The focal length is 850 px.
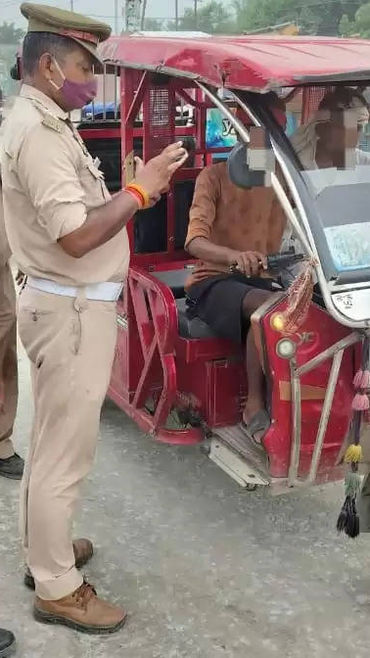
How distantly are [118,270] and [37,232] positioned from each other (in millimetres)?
295

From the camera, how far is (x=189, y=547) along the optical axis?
351 cm

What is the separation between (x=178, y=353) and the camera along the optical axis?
12.3ft

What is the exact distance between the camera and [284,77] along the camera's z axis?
8.65ft

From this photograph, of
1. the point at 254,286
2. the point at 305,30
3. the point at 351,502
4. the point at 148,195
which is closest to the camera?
the point at 148,195

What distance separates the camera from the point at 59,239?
2.50 meters

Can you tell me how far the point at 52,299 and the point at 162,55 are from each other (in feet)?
4.11

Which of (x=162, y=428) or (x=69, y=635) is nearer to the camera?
(x=69, y=635)

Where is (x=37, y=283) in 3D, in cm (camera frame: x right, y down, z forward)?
(-49, -15, 277)

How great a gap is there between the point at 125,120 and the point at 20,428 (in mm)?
1848

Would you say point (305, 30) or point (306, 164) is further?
point (305, 30)

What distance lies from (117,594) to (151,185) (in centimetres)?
157

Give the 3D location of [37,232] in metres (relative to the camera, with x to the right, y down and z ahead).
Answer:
(-0.48, -0.31, 2.71)

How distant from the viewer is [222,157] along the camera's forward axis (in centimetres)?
462

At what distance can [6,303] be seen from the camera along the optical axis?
13.2 ft

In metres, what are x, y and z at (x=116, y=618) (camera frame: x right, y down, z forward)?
(-0.24, 1.00, 2.96)

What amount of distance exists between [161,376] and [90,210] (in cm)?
141

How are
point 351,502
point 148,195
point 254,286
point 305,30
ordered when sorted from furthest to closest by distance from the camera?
point 305,30 → point 254,286 → point 351,502 → point 148,195

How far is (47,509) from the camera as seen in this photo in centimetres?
284

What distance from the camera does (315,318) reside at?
2900mm

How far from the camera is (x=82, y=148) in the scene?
9.07 ft

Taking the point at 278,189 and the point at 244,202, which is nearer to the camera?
the point at 278,189

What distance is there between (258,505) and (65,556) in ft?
3.91
